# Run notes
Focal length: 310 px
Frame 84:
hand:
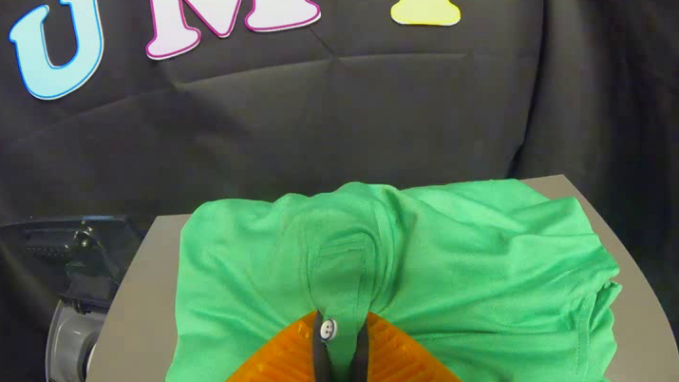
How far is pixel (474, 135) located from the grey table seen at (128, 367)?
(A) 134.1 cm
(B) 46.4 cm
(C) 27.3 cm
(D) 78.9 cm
(D)
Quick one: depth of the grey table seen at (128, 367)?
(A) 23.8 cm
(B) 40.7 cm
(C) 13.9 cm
(C)
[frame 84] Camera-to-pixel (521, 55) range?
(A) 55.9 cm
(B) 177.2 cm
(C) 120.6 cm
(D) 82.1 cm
(A)
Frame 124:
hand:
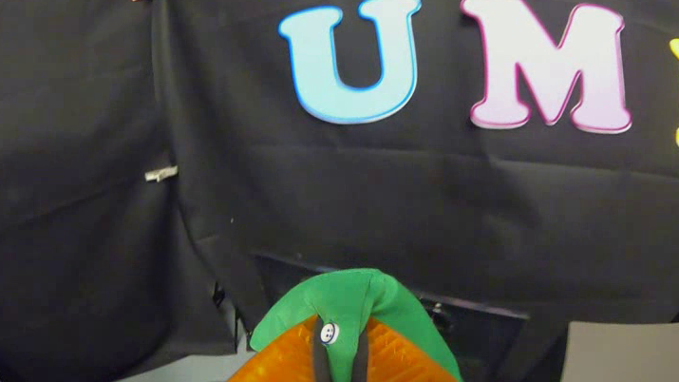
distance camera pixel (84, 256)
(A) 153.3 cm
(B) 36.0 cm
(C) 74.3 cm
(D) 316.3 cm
(C)
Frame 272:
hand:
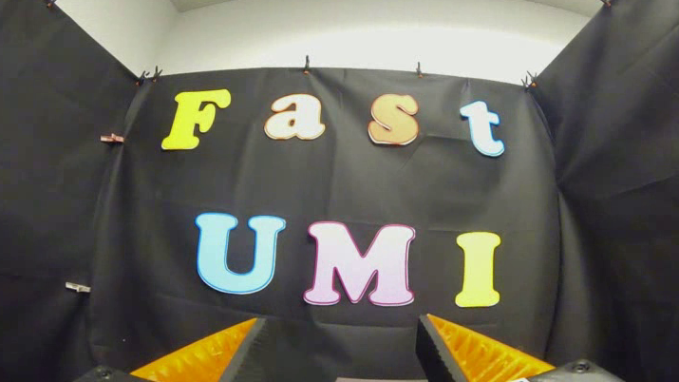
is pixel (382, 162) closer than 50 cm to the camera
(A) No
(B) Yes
(A)
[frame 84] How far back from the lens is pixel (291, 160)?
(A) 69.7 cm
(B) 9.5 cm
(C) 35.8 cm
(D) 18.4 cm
(A)
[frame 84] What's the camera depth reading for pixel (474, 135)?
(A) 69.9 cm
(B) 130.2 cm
(A)
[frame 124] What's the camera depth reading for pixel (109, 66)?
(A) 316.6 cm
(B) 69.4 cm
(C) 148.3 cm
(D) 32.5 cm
(B)
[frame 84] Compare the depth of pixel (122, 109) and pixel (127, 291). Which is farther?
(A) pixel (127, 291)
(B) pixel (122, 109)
(B)
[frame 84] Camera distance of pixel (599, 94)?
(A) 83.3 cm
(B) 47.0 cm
(B)
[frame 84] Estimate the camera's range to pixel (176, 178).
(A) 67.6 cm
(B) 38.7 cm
(A)
